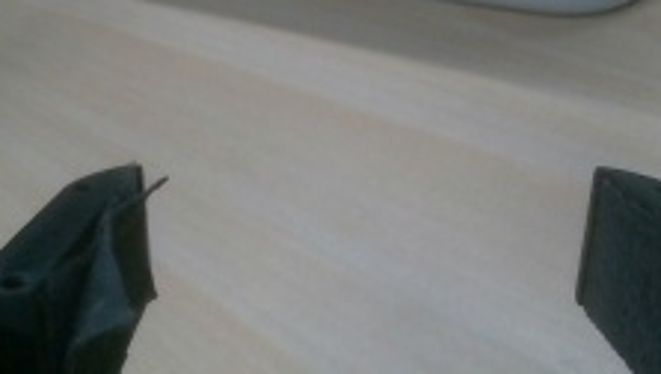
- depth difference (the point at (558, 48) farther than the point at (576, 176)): 3 centimeters
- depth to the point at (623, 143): 18 centimeters
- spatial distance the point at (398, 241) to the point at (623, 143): 7 centimeters
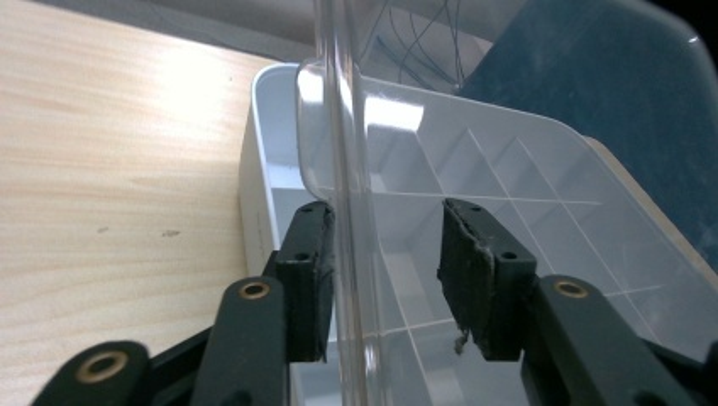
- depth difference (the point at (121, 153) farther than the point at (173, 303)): 4 centimeters
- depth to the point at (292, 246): 8 centimeters
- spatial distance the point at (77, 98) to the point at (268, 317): 26 centimeters
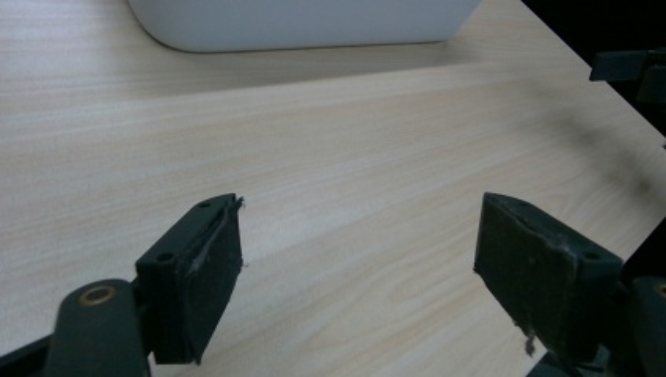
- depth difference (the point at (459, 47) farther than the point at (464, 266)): 17 centimeters
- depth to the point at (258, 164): 18 centimeters
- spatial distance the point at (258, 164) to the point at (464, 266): 13 centimeters
